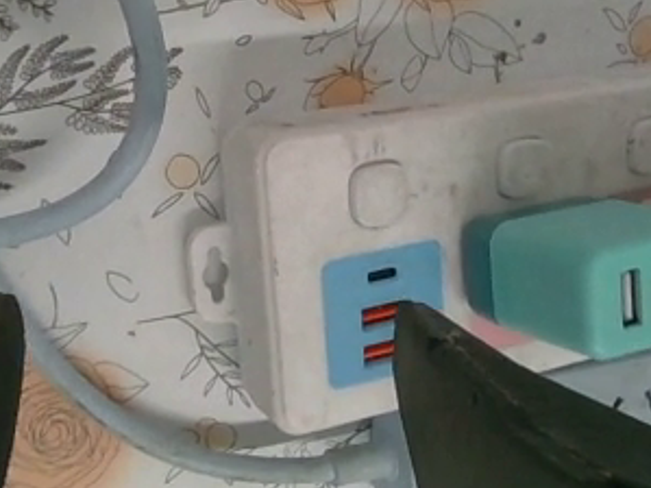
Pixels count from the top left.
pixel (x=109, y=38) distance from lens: 0.204 m
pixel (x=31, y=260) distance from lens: 0.207 m
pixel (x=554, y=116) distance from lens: 0.230 m
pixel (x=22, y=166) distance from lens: 0.202 m
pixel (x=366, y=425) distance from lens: 0.263 m
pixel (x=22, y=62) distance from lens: 0.196 m
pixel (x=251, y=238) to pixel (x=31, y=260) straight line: 0.056 m
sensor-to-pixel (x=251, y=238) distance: 0.208 m
